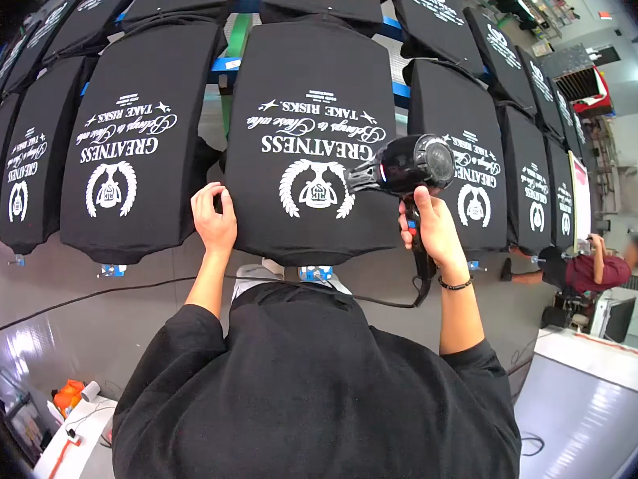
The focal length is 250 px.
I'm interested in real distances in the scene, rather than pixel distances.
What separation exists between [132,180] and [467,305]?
690 mm

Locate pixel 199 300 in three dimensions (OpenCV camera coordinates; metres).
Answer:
(-0.212, 0.106, 0.388)

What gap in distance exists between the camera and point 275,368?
8.83 inches

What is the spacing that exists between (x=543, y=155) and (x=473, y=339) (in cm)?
122.4

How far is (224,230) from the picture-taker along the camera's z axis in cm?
43.2

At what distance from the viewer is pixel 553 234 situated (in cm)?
85.9

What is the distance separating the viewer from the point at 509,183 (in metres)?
0.729

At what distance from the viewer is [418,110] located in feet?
2.022

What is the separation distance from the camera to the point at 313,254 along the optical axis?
54.9cm

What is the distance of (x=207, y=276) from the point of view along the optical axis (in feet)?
1.316

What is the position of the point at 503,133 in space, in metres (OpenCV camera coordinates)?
(0.749, -0.435, 0.721)

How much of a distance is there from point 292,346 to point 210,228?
0.870ft

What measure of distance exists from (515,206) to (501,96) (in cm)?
50.6

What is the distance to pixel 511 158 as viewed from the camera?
2.387ft

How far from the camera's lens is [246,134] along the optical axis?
492 millimetres

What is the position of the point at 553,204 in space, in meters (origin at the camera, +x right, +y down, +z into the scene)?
(1.265, -0.193, 0.854)
